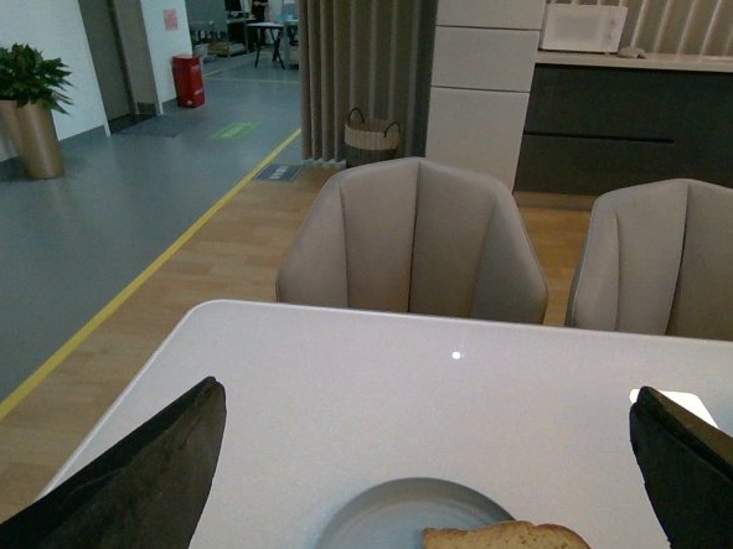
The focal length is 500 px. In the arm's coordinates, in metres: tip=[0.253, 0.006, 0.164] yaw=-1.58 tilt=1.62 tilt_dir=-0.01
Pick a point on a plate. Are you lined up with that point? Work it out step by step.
Plate: pixel (370, 535)
Spot straight below the gripper: below the image
Gap right in the image: about -0.007 m
Gap up in the image: about 0.213 m
Image right, in the arm's axes = (cos(yaw), sin(yaw)) = (cos(-1.58), sin(-1.58)) = (-0.009, -1.000)
Image up, in the arm's axes = (-sin(yaw), cos(yaw)) = (1.000, -0.009)
Move = gap right * image right + gap up * image up = -0.007 * (-0.009, -1.000) + 0.213 * (1.000, -0.009) = (0.213, 0.005) m
Goal = tip + move = (0.253, 0.006) + (0.213, 0.005) = (0.466, 0.011) m
Length of the move = sqrt(0.213^2 + 0.005^2) = 0.213 m
Lined up (within 0.02 m)? 0.213 >= 0.02, so no
